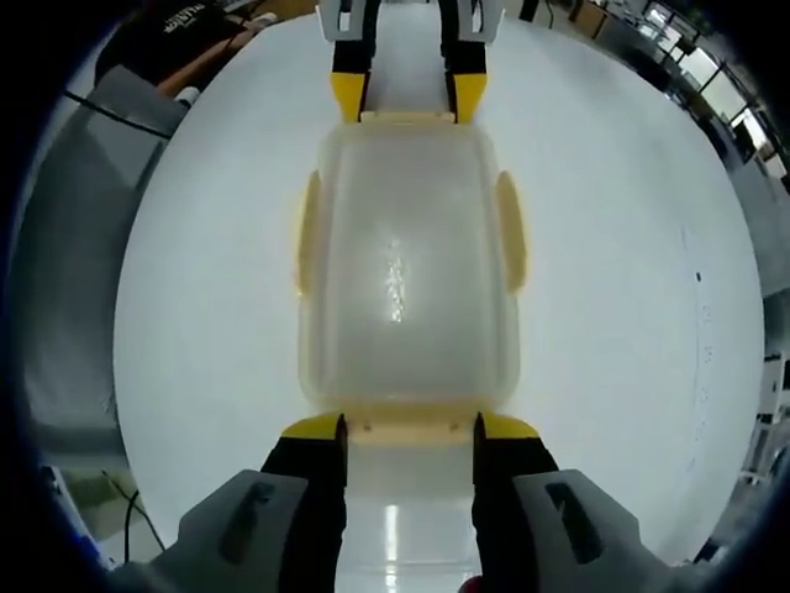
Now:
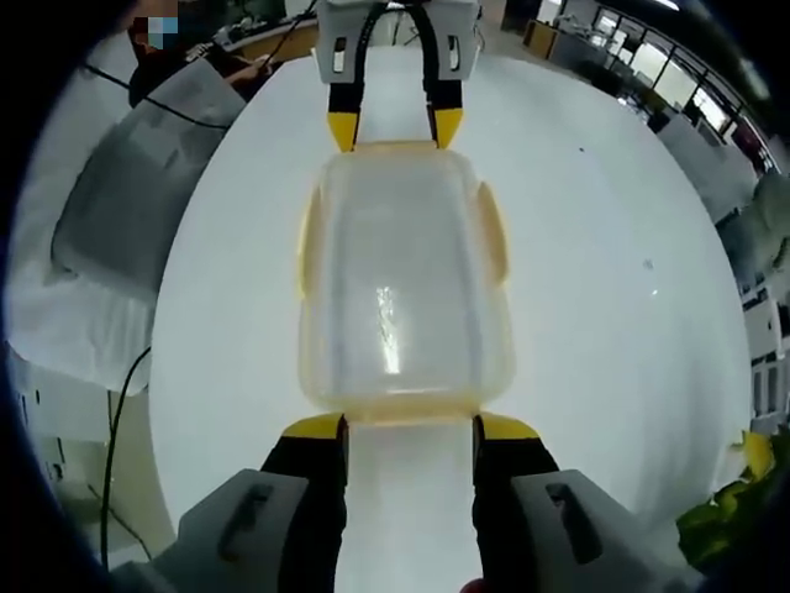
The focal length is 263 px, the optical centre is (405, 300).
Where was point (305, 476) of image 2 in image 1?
on the gripper
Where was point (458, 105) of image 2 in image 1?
moved
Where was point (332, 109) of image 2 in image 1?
moved
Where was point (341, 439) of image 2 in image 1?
on the gripper
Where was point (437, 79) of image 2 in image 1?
moved
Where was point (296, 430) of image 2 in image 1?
on the gripper
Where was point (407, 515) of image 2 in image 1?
out of view
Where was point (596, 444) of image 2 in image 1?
out of view
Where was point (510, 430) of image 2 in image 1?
on the gripper
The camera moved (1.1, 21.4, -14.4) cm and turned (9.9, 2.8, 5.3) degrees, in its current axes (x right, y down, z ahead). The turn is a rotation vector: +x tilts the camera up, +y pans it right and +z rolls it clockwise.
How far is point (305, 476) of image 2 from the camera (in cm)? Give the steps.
Match in image 1: it moves with the camera, so can't triangulate
Estimated depth: about 6.1 cm
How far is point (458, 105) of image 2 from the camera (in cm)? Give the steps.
Match in image 1: it moved, so can't triangulate
Estimated depth: about 13.8 cm
